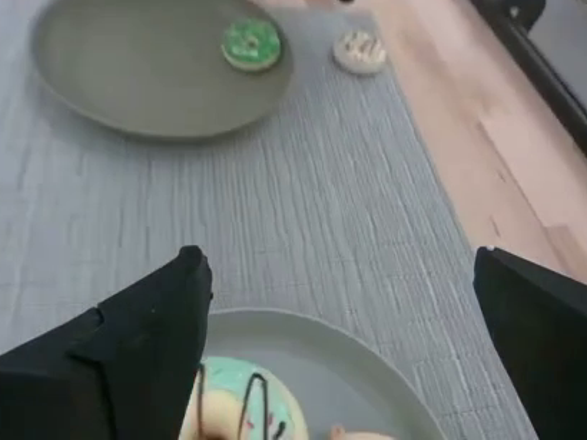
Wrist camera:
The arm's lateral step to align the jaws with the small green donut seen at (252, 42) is 0.052 meters left.
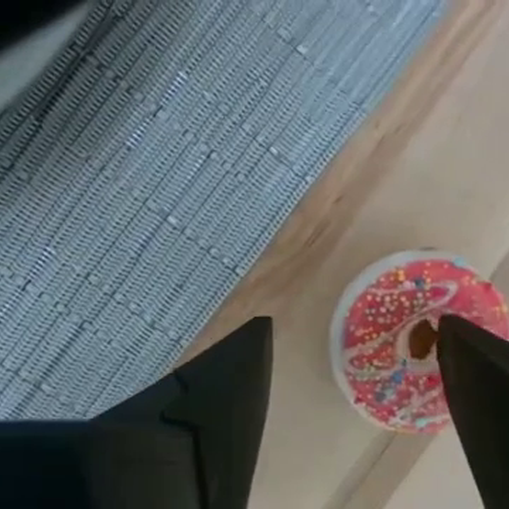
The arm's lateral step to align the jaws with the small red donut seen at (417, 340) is 0.015 meters right.
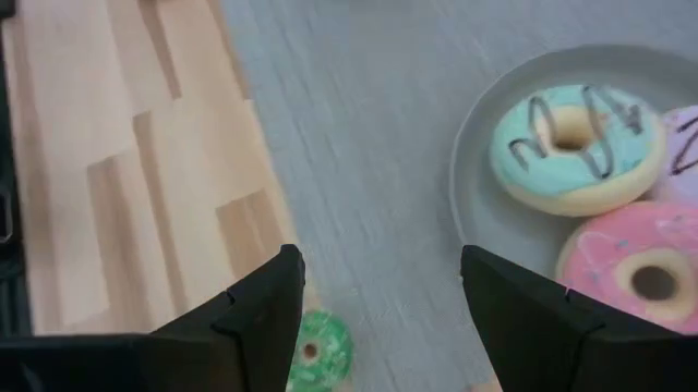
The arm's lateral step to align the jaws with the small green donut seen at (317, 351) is 0.028 meters left.
